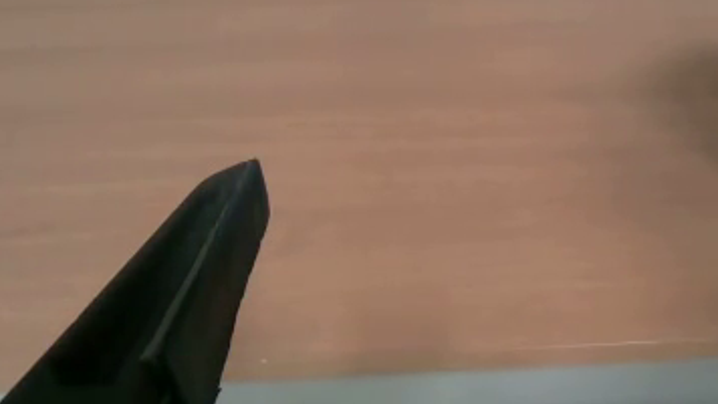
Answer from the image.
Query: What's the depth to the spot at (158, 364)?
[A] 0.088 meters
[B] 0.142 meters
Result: A
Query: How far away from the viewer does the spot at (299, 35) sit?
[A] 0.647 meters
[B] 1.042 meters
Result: A
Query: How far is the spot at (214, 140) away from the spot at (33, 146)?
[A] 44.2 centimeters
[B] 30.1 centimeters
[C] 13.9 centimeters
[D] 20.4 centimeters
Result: C
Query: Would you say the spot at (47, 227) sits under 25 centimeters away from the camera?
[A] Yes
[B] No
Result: B
